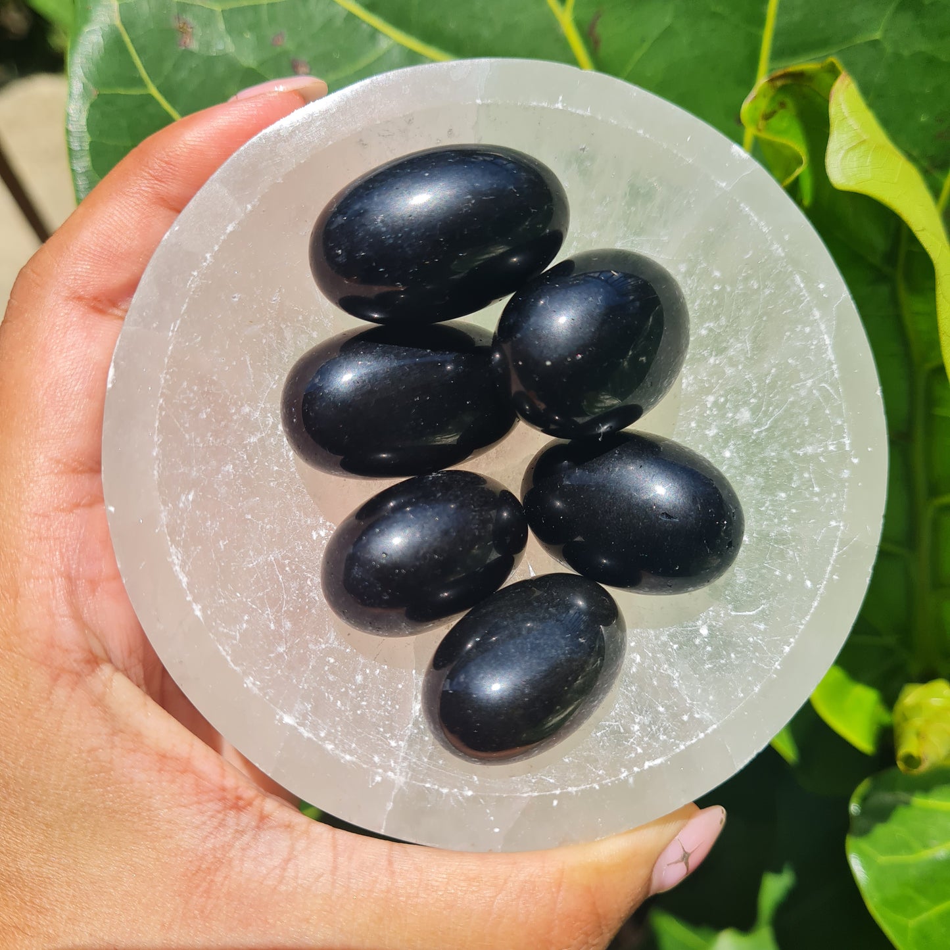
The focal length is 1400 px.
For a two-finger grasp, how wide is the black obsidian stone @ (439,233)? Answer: Around 22 millimeters.
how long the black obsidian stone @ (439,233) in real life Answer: Around 34 millimeters.
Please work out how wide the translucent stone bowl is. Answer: Around 108 millimeters.
